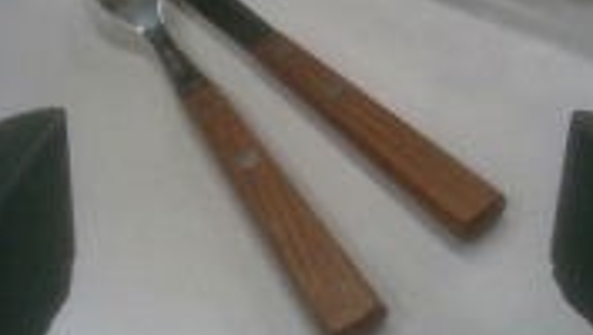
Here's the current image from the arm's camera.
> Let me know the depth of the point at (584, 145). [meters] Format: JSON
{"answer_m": 0.095}
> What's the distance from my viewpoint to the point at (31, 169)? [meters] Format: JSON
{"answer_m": 0.083}
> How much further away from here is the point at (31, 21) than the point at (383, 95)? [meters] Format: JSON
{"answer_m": 0.061}
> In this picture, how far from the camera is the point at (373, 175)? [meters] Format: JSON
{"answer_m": 0.215}
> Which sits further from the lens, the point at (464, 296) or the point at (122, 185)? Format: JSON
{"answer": "point at (122, 185)"}
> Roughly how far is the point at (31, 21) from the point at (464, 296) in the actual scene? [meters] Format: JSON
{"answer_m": 0.206}
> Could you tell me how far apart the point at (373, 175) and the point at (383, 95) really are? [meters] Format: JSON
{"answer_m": 0.031}
